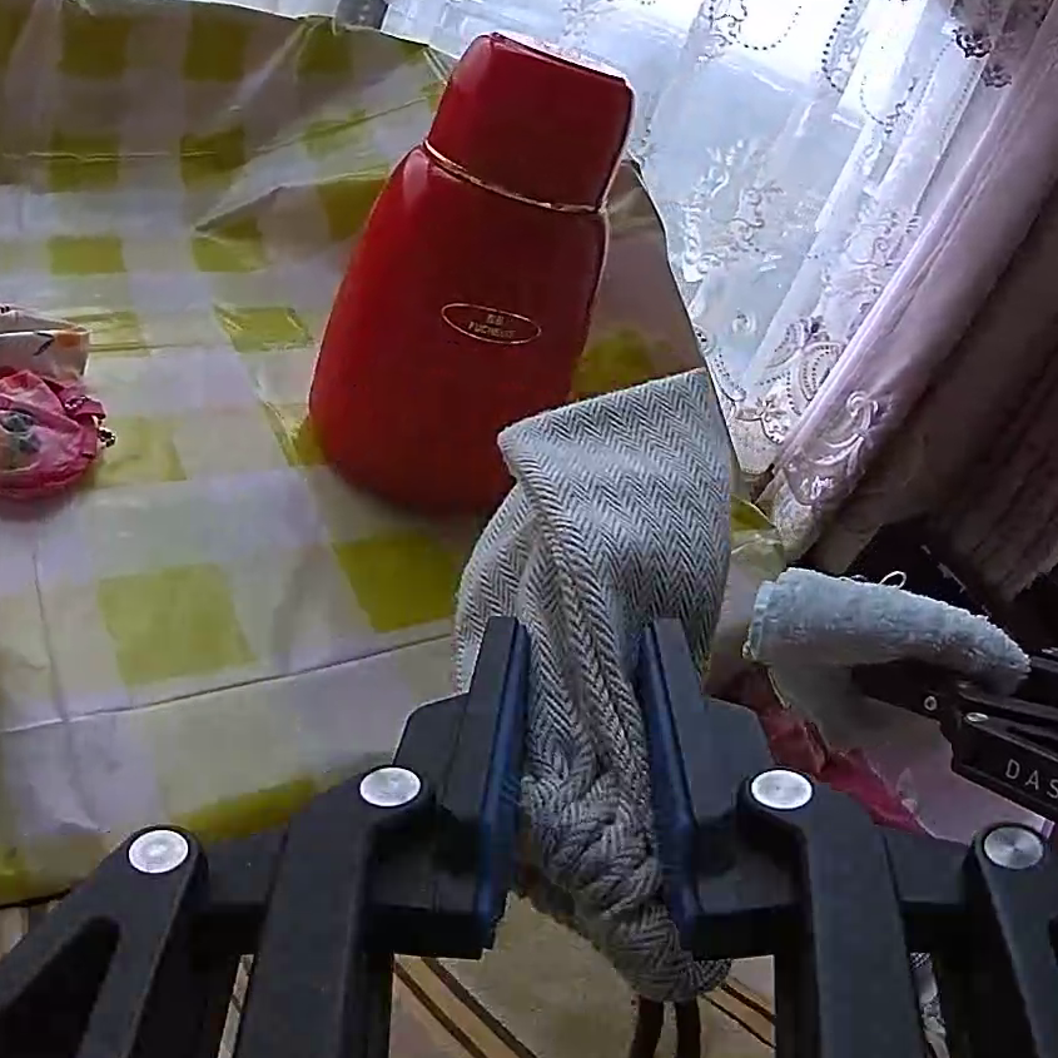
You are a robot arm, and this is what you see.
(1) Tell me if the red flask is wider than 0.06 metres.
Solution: Yes.
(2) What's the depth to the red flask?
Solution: Roughly 0.335 metres.
